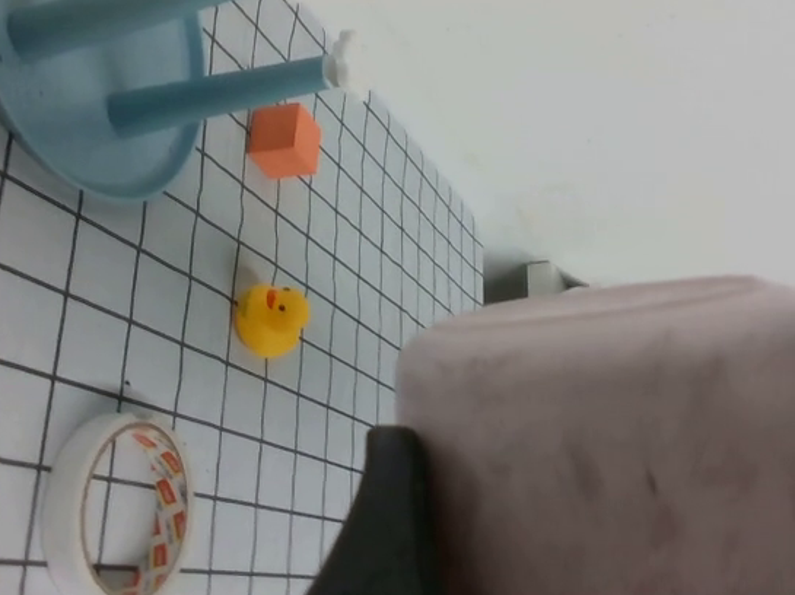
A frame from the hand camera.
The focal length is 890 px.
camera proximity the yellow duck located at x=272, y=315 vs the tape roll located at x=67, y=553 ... tape roll
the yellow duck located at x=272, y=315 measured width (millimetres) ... 44
